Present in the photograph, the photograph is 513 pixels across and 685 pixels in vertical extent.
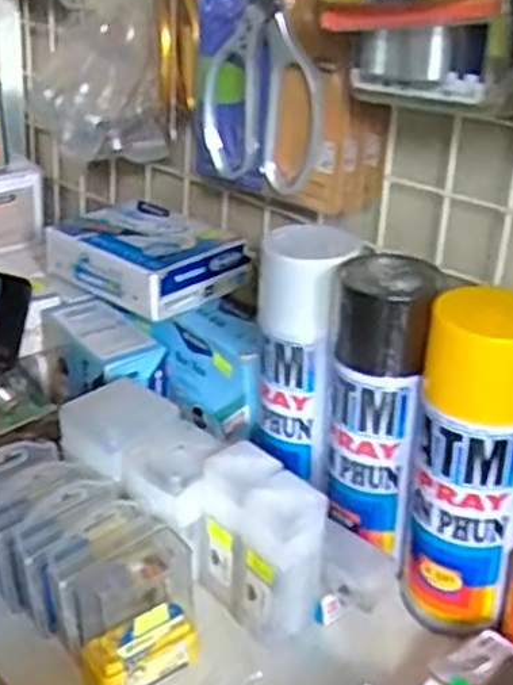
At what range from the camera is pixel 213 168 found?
0.601m

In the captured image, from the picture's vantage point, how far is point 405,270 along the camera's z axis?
51.3 centimetres

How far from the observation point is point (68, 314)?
0.718 metres

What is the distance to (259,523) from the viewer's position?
0.494 meters

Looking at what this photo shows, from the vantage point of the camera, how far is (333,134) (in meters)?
0.541

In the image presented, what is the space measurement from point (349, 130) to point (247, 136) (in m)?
0.070

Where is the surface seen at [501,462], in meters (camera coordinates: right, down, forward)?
(0.131, 0.064, 0.476)

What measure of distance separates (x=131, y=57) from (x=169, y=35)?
73mm

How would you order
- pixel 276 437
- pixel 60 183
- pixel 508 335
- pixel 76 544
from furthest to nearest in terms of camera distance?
pixel 60 183, pixel 276 437, pixel 76 544, pixel 508 335

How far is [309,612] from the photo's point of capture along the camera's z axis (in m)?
0.532

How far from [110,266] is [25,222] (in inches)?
7.61

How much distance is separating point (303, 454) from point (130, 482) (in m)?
0.120

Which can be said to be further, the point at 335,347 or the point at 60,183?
the point at 60,183

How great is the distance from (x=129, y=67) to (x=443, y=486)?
0.395 metres

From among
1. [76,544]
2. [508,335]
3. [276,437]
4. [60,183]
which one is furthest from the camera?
[60,183]

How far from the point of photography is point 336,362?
0.529 m

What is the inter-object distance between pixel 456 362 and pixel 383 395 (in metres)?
0.056

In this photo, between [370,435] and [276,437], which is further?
[276,437]

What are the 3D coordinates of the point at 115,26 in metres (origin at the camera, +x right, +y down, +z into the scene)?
(-0.113, -0.253, 0.678)

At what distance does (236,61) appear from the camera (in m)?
0.563

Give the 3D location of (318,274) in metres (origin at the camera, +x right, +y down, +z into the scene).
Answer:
(0.038, -0.042, 0.531)

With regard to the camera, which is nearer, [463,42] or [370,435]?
[463,42]

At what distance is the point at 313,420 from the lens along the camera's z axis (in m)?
0.575
